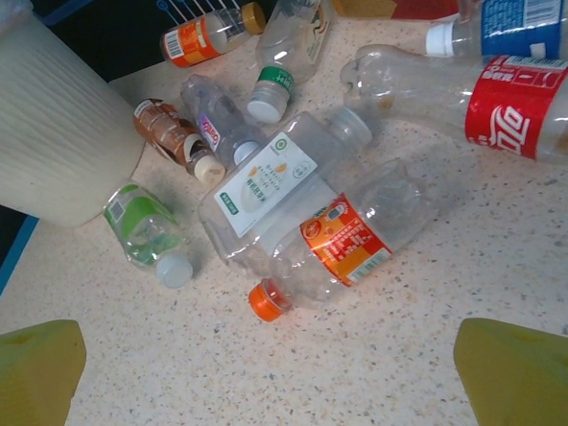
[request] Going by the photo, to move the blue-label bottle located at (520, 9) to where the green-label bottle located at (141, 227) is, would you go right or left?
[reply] left
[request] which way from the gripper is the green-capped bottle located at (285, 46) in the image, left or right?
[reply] right
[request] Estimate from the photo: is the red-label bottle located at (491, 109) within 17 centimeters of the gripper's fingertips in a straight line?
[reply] no
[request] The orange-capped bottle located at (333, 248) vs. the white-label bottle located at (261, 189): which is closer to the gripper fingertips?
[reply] orange-capped bottle
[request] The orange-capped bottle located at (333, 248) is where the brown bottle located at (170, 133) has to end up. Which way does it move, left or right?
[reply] right
